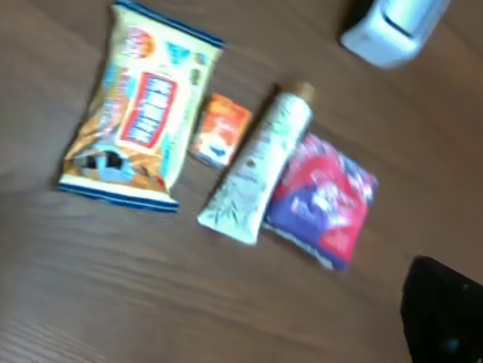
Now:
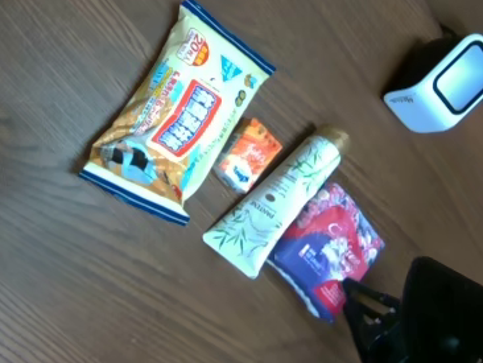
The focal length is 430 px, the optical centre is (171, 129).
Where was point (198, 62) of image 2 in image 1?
[145, 54]
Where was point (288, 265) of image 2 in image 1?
[285, 224]
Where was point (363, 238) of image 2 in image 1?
[353, 178]
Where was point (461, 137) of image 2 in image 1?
[428, 58]
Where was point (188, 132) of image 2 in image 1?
[153, 122]
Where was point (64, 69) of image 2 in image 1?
[19, 94]
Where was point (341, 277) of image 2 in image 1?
[341, 222]
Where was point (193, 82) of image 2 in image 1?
[144, 74]
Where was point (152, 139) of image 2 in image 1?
[120, 137]
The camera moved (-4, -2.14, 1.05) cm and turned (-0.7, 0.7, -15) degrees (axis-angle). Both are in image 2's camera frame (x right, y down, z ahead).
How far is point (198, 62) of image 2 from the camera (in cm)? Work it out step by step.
Match in image 1: (145, 54)
Lens distortion: small
Without the rotation = (145, 54) rotated by (0.7, -0.7, 15) degrees = (161, 44)
Shift in x = 161 − 198 = -37 px
Pixels from centre = 161 − 171 = -10 px
Depth = (focal length × move right − pixels from centre × move ahead) / shift = (430 × (-4) − (-10) × 1.05) / (-37) = (-1720 − (-10.5)) / (-37) = -1709.5 / (-37) = 46.2 cm
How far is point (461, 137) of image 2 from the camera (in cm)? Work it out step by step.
Match in image 1: (428, 58)
Lens distortion: small
Without the rotation = (428, 58) rotated by (0.7, -0.7, 15) degrees = (431, 121)
Shift in x = 431 − 461 = -30 px
Pixels from centre = 431 − 171 = 260 px
Depth = (focal length × move right − pixels from centre × move ahead) / shift = (430 × (-4) − 260 × 1.05) / (-30) = (-1720 − 273) / (-30) = -1993 / (-30) = 66.4 cm
